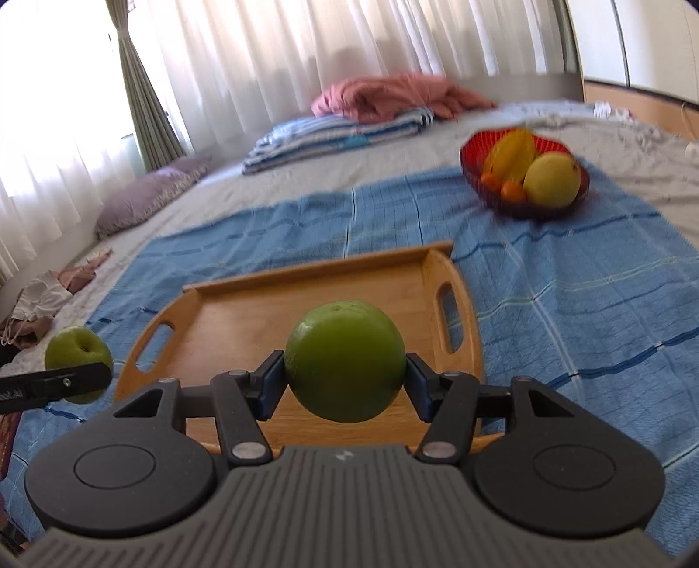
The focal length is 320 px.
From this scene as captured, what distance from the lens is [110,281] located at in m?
0.67

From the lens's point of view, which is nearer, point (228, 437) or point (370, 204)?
point (228, 437)

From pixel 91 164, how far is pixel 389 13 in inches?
62.95

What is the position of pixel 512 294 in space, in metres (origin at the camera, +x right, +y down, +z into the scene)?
(0.164, 0.016, 0.290)

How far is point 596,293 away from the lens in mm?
260

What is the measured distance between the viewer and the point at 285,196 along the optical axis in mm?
786

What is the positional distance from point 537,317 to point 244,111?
5.622 feet

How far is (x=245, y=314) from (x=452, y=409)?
34.2 cm

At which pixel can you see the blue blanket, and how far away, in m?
(590,306), 0.251 m

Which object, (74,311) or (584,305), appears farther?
(74,311)

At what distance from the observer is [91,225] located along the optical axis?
117.9 centimetres

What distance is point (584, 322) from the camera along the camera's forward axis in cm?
23.7

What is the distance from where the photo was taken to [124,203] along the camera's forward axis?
115.9 centimetres

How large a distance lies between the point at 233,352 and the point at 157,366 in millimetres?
102

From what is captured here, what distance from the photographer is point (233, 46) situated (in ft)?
4.24

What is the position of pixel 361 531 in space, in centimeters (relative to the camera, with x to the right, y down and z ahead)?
(0.2, 3.7, 3.7)

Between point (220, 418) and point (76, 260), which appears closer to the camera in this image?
point (220, 418)

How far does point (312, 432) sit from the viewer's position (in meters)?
0.23
